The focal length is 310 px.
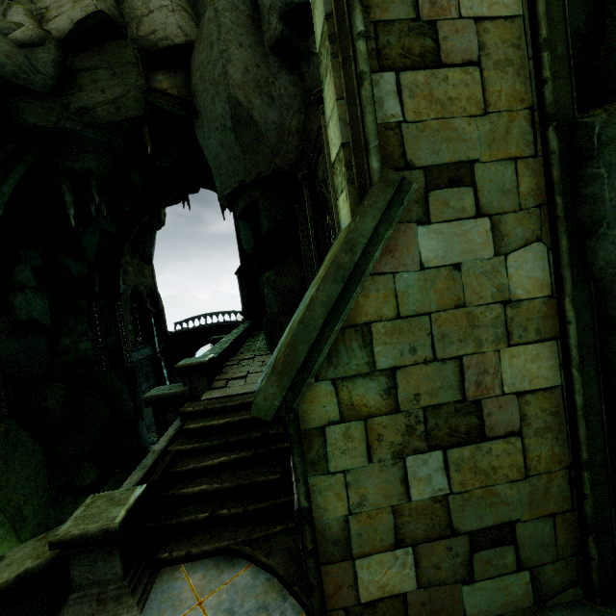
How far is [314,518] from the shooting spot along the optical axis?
2.66 m

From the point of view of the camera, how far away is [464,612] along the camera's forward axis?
112 inches

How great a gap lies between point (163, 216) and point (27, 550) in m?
30.2

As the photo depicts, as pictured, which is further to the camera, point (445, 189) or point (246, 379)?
point (246, 379)

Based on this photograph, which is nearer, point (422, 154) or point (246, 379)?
point (422, 154)

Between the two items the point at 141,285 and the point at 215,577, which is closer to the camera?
the point at 215,577

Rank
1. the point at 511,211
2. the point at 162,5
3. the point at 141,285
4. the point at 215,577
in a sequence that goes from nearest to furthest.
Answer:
the point at 511,211
the point at 215,577
the point at 162,5
the point at 141,285

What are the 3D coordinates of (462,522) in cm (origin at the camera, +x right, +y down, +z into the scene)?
(140, 195, 280)

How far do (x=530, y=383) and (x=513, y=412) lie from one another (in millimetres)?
308

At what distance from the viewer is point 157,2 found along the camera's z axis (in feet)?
38.3

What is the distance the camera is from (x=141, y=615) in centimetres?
411

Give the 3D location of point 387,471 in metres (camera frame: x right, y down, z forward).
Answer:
(0.70, 1.44, 2.71)

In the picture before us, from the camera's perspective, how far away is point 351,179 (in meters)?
2.69

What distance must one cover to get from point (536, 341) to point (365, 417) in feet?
5.62

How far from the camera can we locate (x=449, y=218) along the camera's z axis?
2.68 metres

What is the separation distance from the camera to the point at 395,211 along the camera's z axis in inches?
103

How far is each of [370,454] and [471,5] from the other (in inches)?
156

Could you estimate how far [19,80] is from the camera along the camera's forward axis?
10.9 meters

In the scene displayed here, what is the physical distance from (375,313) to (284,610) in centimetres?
411

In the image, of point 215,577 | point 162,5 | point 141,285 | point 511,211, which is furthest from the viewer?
point 141,285

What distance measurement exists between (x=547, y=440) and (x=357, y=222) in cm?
266

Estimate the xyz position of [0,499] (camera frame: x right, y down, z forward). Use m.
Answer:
(-11.01, 6.84, 11.02)

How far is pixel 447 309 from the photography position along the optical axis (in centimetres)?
271
